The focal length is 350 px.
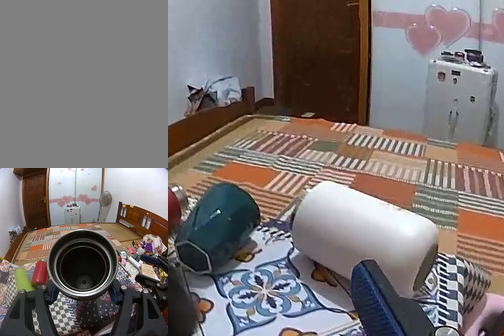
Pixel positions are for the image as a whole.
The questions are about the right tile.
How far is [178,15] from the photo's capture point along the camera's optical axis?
5.852 ft

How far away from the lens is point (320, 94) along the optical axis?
9.657 feet

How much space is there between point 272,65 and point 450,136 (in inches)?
71.32

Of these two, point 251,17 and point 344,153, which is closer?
point 344,153

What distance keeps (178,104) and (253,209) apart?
1.847 metres

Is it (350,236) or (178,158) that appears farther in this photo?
(178,158)

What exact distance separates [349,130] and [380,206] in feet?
3.630

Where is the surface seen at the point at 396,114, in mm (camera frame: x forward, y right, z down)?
(2235, 402, -341)

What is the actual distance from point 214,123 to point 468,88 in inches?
49.08

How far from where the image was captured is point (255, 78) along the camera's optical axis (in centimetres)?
288.2

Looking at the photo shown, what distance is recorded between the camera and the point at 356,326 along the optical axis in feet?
0.941

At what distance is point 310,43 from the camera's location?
2.798 meters

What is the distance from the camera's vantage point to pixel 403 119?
2.229 metres

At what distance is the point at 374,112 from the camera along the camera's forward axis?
7.454 ft

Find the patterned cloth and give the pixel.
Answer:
[271,302]

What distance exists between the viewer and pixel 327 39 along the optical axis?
2.739 m

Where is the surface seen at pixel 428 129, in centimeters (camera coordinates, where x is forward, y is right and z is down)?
(185.9, 51.4, -21.1)

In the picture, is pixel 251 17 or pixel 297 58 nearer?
pixel 251 17
